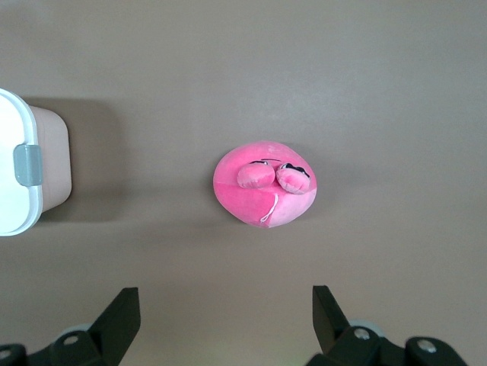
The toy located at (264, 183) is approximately 16.1 cm in width.
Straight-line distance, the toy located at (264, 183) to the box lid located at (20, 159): 37.3 cm.
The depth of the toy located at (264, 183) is 42.5 cm.
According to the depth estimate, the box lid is 44.6 cm from the camera.
